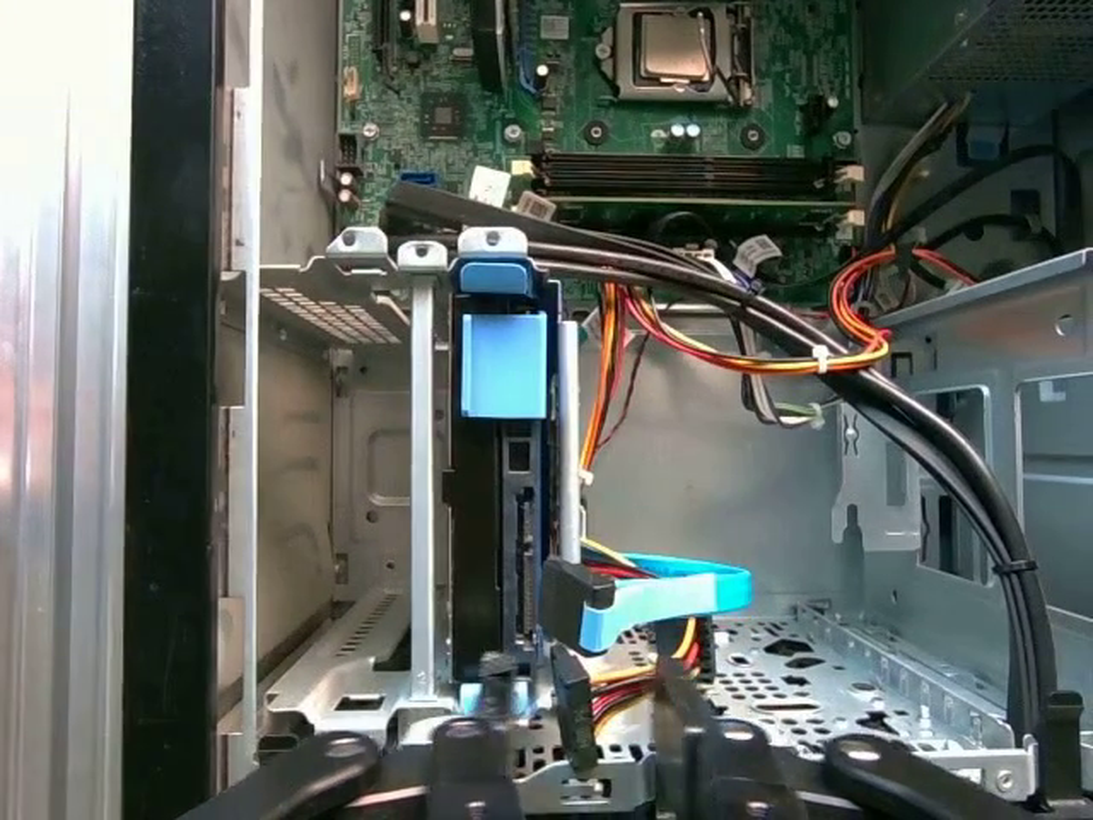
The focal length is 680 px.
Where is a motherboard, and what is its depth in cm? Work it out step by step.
Position in the image: (673, 123)
Endpoints: (339, 150), (856, 150)
Size in pixels = 856 − 339 = 517 px
Actual size ≈ 24.2 cm
Depth = focal length × actual size / size in pixels = 680 × 24.2 / 517 = 31.8 cm
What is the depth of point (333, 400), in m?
0.321
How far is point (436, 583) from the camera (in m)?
0.175
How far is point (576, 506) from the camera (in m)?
0.178
